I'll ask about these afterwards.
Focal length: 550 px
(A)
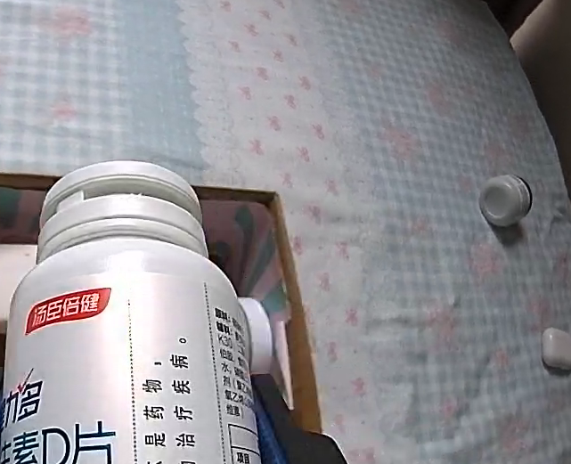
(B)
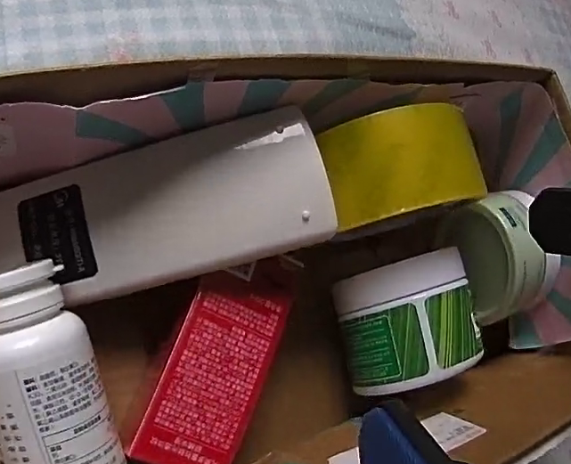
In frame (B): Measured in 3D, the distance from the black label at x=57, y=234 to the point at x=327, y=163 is 0.12m.
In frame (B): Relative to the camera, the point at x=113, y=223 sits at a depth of 0.21m.
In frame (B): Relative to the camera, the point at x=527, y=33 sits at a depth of 0.43m.
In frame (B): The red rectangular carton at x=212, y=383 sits 0.21m from the camera.
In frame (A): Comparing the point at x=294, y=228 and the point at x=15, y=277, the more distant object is the point at x=294, y=228.
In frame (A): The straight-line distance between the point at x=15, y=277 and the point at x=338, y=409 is 0.27m.
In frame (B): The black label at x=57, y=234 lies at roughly 0.20m from the camera.
